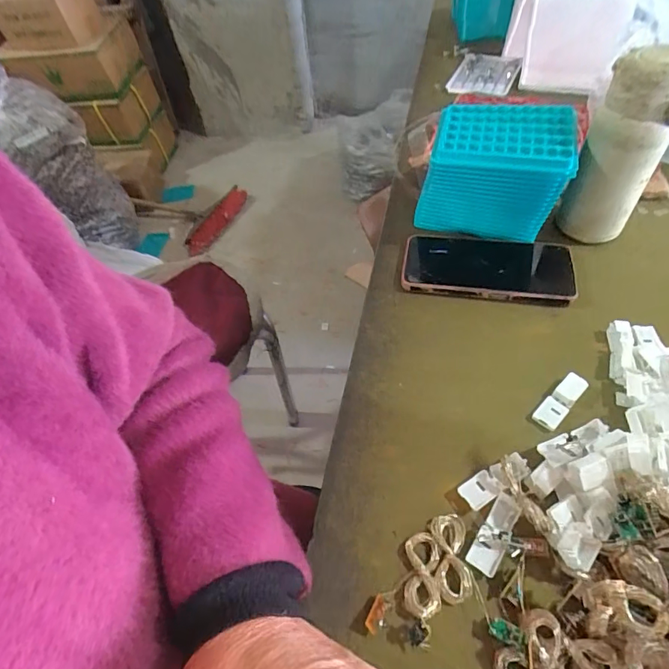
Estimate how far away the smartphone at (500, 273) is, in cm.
46.1
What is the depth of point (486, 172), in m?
0.424
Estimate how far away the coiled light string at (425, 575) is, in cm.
29.3
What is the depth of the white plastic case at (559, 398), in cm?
36.7
